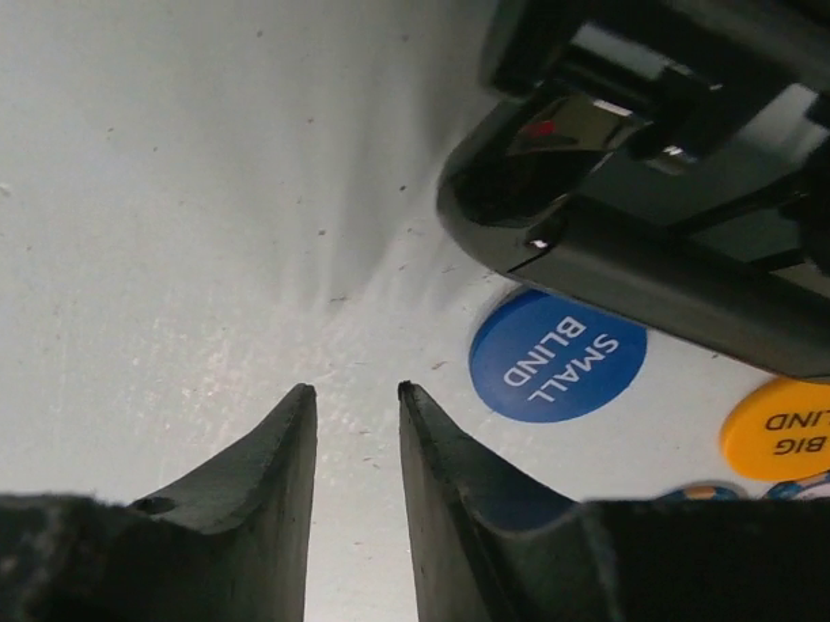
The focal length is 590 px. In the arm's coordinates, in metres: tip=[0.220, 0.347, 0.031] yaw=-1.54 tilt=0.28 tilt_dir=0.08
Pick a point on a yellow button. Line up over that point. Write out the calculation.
Yellow button: pixel (800, 427)
Where the gripper would land: (358, 353)
Error right in the picture ~ 0.139 m
Error up in the picture ~ -0.030 m
Picture right, in the arm's axes = (cos(yaw), sin(yaw)) = (cos(-1.54), sin(-1.54)) = (0.031, -1.000)
Picture up, in the arm's axes = (-sin(yaw), cos(yaw)) = (1.000, 0.031)
Move = error right * picture right + error up * picture up = 0.139 * (0.031, -1.000) + (-0.030) * (1.000, 0.031) = (-0.026, -0.140) m
Target = tip + move = (0.220, 0.347) + (-0.026, -0.140) = (0.194, 0.207) m
Length of the move = sqrt((-0.026)**2 + (-0.140)**2) = 0.142 m
Lined up to begin with (within 0.02 m)? 0.142 >= 0.02, so no
